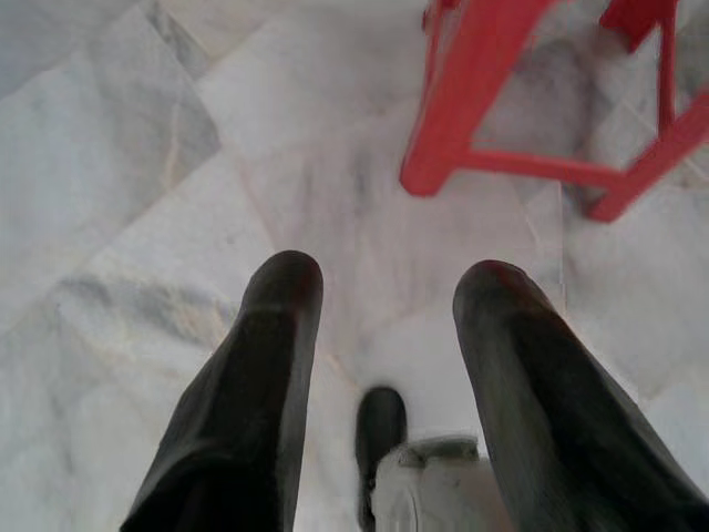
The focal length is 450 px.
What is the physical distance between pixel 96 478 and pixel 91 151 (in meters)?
0.497

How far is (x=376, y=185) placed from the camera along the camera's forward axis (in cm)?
69.9

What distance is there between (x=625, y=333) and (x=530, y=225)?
8.22 inches

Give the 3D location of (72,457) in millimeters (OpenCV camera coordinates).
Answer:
(-405, 273, 629)

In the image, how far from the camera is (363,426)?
61.1 cm

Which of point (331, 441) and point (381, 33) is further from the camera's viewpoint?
point (381, 33)

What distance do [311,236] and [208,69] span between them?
34.5 cm

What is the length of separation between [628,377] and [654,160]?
1.036 ft

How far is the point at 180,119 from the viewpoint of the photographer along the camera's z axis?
73.0 cm

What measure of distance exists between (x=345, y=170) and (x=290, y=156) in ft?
0.293

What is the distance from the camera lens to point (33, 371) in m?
0.652

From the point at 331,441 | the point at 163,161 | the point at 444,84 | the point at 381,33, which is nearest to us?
the point at 444,84

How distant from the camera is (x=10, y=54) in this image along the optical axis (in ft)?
2.605

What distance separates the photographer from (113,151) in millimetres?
720

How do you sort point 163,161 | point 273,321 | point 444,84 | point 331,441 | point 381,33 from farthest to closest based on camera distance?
point 381,33
point 163,161
point 331,441
point 444,84
point 273,321

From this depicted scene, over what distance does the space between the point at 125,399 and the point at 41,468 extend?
0.145m

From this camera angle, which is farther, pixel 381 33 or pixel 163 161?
pixel 381 33

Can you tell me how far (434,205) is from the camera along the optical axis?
2.268 ft

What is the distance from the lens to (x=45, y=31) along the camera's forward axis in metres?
0.800

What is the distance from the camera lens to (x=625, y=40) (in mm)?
780

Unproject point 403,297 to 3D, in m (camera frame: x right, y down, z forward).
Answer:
(0.065, 0.050, 0.664)

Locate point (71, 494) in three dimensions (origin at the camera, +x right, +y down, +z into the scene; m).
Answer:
(-0.401, 0.322, 0.619)

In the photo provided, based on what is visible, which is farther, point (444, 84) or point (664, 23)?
point (664, 23)
